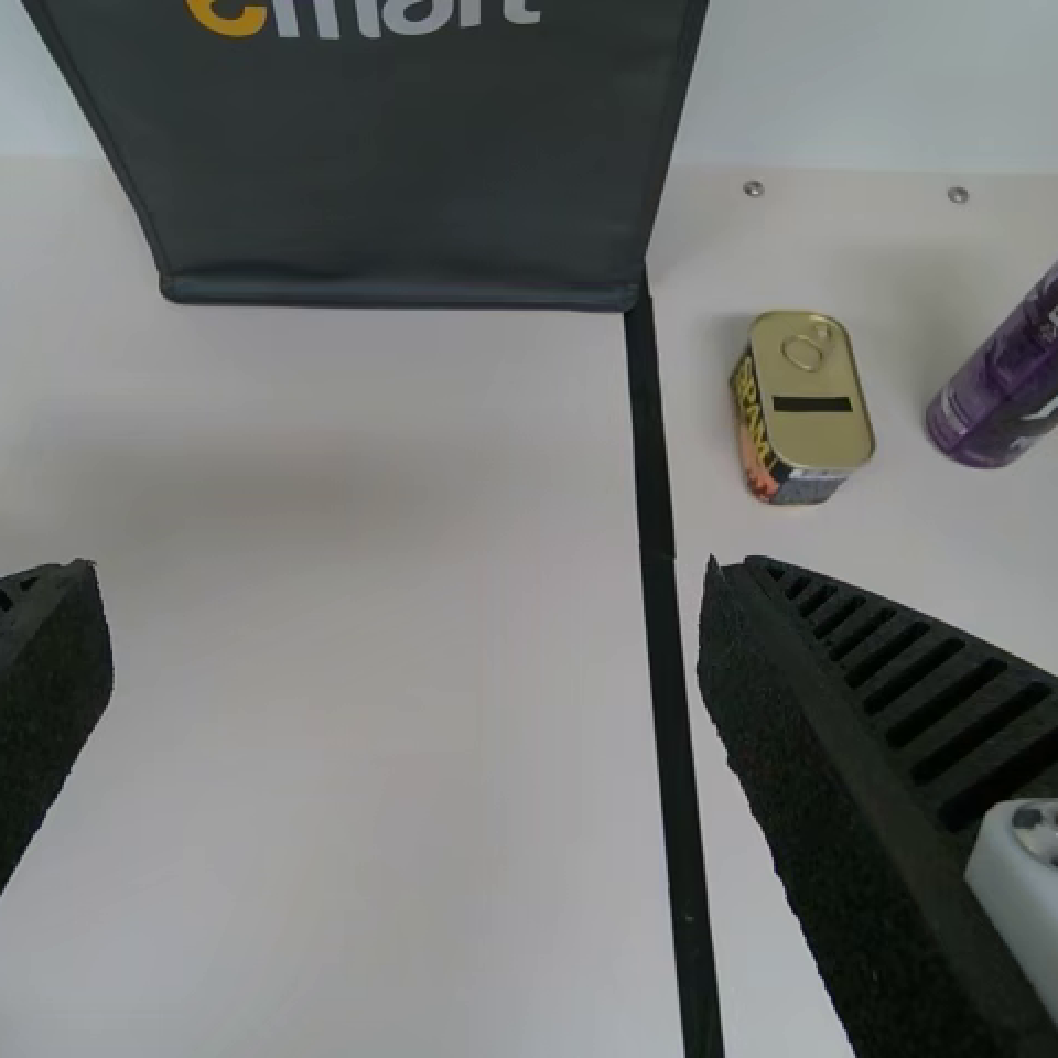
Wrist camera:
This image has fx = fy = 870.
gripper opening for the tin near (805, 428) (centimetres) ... 6.4
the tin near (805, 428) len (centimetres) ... 11.0
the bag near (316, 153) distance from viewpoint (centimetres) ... 44.8
